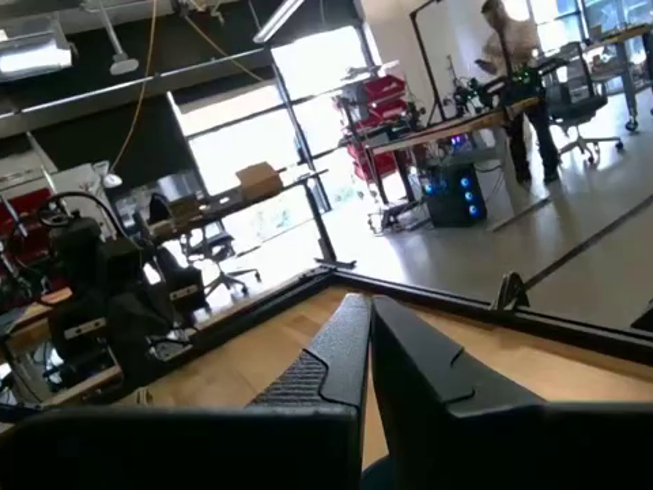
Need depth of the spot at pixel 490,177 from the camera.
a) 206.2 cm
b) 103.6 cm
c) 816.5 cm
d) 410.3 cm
d
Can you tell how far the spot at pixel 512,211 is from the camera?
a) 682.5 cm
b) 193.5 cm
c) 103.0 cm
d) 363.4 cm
d
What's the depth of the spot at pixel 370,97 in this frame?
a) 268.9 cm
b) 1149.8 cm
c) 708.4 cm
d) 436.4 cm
d
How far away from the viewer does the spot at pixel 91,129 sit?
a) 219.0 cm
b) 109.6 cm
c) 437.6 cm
c
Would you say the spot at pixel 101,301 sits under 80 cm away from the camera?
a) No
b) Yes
b
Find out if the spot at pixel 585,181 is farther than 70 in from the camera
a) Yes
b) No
a
